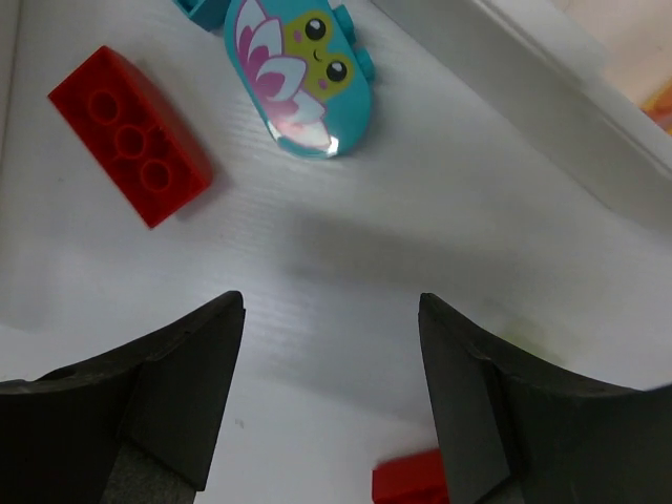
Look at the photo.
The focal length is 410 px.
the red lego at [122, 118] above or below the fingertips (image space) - Above
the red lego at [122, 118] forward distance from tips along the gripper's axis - 5.8 cm
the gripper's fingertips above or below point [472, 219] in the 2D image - Below
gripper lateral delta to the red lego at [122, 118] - Left by 8.1 cm
